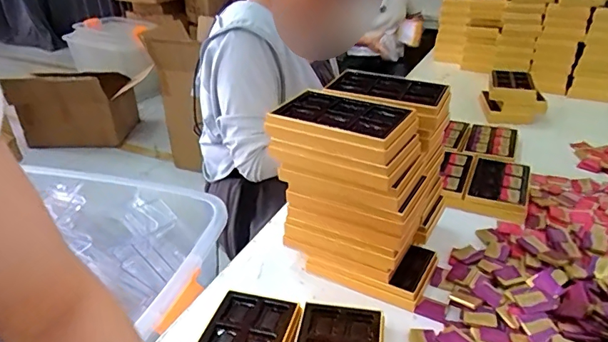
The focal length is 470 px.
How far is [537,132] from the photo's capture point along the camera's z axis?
115.2 centimetres

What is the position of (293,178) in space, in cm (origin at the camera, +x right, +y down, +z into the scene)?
(-1.4, 1.0, 62.2)

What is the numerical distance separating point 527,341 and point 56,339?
497 millimetres

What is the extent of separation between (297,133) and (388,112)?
12.6 cm

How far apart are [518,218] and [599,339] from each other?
288 mm

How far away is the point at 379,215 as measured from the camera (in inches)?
22.81

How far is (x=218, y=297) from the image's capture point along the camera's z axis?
71.5cm

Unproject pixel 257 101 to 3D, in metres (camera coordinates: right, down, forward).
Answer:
(-0.098, -0.146, 0.986)

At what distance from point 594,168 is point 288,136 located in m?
0.759

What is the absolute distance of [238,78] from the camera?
0.990m

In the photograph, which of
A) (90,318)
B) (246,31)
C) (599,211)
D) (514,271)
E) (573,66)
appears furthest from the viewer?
(573,66)

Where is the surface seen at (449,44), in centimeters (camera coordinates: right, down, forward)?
(56.1, -48.8, 179.5)

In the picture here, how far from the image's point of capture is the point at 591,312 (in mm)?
578

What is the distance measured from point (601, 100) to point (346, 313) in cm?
116.9

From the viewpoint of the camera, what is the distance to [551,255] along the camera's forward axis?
69.1 cm

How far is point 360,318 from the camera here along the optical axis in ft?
1.933

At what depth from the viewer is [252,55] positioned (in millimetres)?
987

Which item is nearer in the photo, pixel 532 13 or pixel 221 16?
pixel 221 16

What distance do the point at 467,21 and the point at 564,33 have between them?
0.363m

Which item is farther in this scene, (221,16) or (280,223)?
(221,16)

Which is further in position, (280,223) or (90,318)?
(280,223)

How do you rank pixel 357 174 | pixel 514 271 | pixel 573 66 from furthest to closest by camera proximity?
pixel 573 66 > pixel 514 271 > pixel 357 174

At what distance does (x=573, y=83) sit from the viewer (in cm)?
135.1
